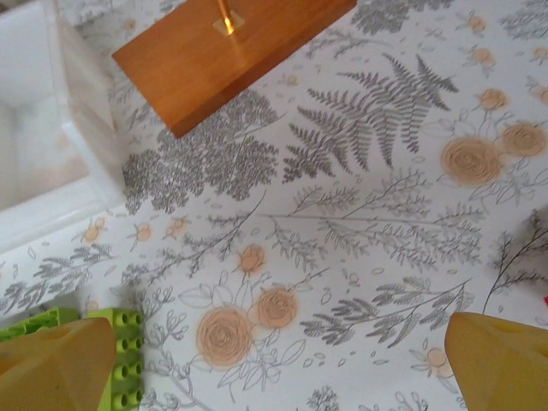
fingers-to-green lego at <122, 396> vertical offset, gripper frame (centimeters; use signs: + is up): -12
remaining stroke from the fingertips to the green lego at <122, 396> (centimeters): 7
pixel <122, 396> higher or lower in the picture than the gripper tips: lower
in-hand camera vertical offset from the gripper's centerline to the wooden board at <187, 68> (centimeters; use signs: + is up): 6
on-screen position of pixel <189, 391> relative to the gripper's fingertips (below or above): below
